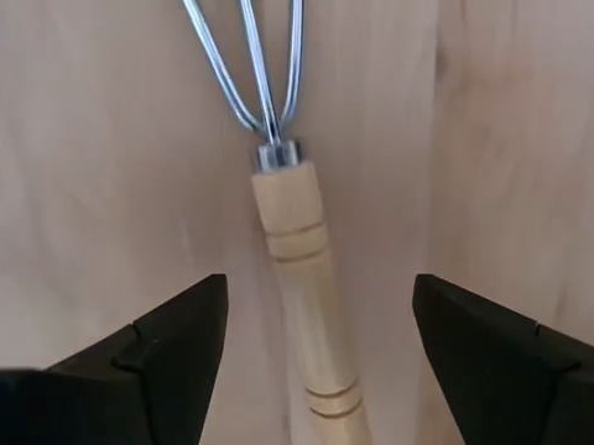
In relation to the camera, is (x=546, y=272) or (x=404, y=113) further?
(x=546, y=272)

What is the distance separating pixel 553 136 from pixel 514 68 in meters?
0.024

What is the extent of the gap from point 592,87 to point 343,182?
7.6 centimetres

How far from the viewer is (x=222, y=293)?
0.100 meters

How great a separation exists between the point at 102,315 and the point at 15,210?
0.038m

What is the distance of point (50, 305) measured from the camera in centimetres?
11.7

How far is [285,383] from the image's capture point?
134mm

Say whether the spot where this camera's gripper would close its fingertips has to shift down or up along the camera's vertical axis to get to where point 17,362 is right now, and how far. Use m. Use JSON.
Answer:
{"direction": "down", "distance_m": 0.024}

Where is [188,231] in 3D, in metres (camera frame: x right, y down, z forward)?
(-0.031, 0.003, 0.115)

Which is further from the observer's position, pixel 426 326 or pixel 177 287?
pixel 177 287

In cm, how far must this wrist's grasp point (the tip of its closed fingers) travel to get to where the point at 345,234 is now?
2.1

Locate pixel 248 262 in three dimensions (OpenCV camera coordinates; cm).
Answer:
(-1.5, 1.2, 12.0)

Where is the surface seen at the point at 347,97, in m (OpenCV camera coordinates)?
(0.013, -0.034, 0.109)

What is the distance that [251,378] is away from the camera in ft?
0.432

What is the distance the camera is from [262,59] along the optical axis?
10.2 cm

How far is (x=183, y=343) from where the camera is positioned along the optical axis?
74 millimetres

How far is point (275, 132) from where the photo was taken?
0.106 meters

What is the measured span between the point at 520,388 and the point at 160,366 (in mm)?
59

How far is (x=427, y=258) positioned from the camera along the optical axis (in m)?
0.126

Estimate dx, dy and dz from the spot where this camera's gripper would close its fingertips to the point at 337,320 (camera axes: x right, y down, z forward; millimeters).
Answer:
(4, 9, 7)

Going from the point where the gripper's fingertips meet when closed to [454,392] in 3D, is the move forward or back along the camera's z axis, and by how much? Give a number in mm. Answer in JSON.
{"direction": "back", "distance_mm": 22}

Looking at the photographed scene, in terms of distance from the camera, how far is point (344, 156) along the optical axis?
0.373ft

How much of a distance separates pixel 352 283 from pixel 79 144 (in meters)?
0.087

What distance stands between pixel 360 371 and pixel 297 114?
0.285 feet

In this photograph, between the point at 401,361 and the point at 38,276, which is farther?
the point at 401,361
